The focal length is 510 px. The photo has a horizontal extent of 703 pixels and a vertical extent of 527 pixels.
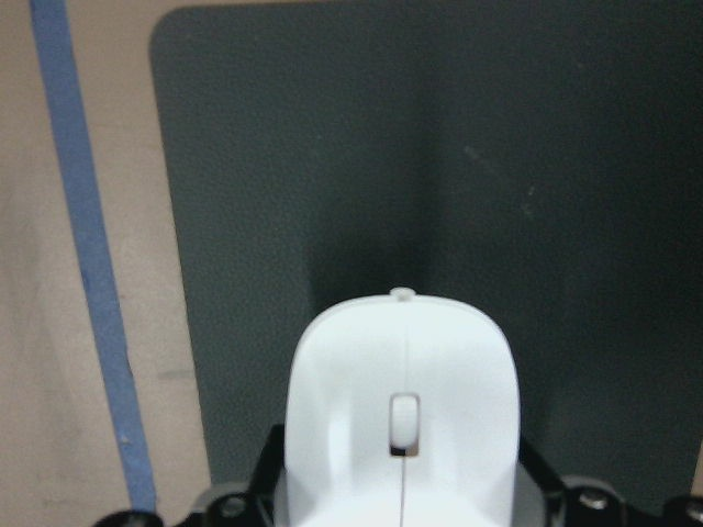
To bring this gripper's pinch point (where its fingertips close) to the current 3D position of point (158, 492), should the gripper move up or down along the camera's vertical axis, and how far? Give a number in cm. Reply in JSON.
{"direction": "down", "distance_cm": 2.2}

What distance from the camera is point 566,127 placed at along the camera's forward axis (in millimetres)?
136

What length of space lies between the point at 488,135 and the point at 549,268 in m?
0.043

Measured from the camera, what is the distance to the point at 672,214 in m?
0.143

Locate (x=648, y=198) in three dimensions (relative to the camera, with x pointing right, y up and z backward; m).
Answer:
(0.081, 0.017, -0.142)

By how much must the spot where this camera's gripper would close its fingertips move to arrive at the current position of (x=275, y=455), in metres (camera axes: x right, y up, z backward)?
(-0.032, 0.009, 0.027)

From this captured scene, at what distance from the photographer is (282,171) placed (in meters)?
0.142

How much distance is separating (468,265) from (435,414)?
4.6 centimetres

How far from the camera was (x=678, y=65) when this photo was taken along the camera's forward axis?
0.131 m

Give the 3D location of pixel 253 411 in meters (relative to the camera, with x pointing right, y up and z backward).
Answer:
(-0.034, -0.049, -0.166)

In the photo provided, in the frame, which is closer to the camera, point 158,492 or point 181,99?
point 181,99

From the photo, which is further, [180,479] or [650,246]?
[180,479]

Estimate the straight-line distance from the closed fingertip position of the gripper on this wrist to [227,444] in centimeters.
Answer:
5.6

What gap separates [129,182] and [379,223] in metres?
0.072

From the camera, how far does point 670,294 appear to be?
5.92 inches

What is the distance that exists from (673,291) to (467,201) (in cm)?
6.8

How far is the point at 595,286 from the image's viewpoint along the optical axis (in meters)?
0.150

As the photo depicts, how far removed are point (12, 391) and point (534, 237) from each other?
6.82 inches

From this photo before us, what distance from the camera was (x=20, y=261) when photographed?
15.2 centimetres

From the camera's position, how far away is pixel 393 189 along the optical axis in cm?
14.3

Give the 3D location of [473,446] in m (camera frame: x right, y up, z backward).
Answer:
(0.029, -0.046, -0.125)

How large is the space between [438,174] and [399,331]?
47 mm

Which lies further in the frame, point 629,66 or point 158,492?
point 158,492

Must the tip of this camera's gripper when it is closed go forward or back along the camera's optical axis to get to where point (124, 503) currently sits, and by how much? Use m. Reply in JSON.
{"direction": "forward", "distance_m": 0.020}

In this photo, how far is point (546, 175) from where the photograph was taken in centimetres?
14.0
